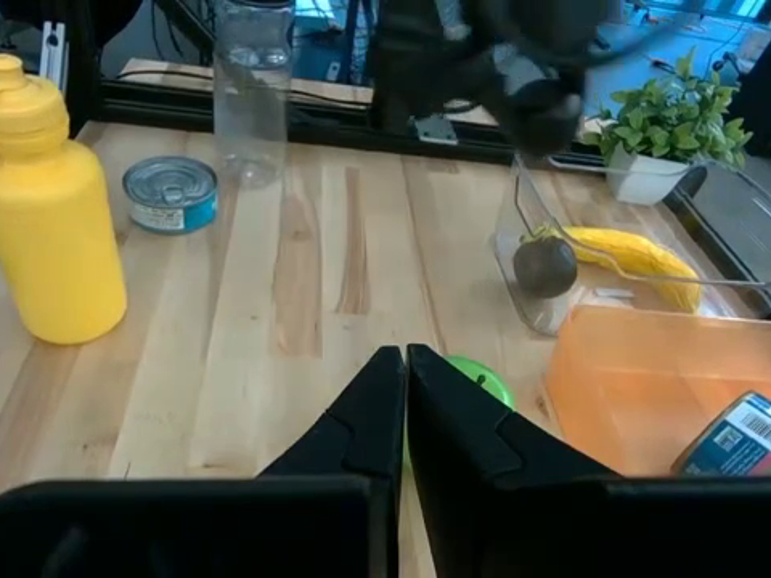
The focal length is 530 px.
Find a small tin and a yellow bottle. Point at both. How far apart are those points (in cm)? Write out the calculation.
Small tin: pixel (167, 182), depth ≈ 48.9 cm
Yellow bottle: pixel (32, 179), depth ≈ 29.4 cm
Gap in the image plane ≈ 3.6 cm
Depth gap = 48.9 - 29.4 = 19.5 cm
Distance = sqrt(gap in the image plane^2 + depth gap^2) = sqrt(3.6^2 + 19.5^2) = 19.8 cm
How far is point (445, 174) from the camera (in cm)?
64.4
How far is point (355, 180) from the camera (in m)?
0.600
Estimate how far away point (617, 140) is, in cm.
60.6
